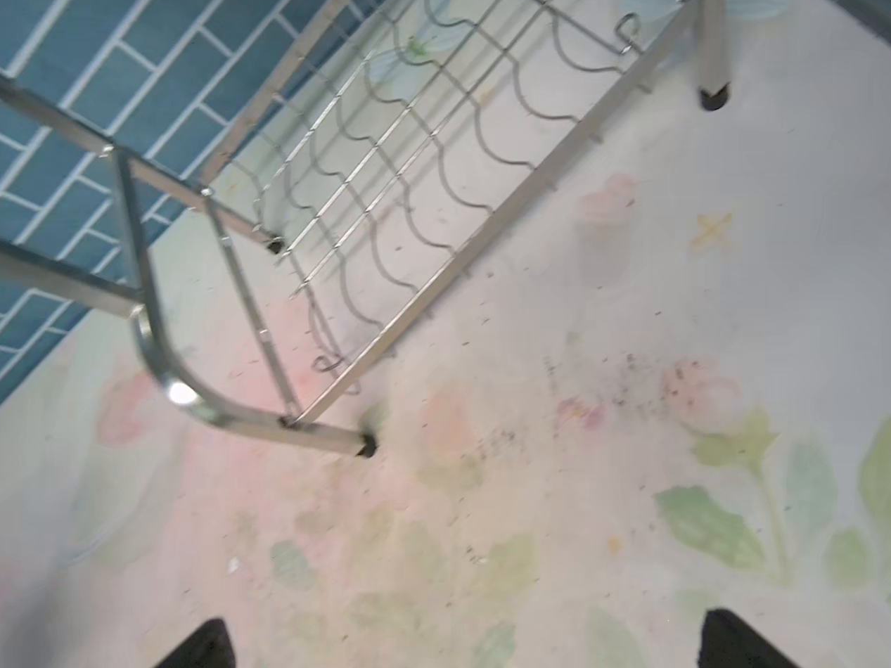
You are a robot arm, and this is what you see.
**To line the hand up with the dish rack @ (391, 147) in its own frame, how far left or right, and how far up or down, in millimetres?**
61 mm left and 60 mm up.

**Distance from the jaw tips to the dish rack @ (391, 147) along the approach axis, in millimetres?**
About 393 mm.

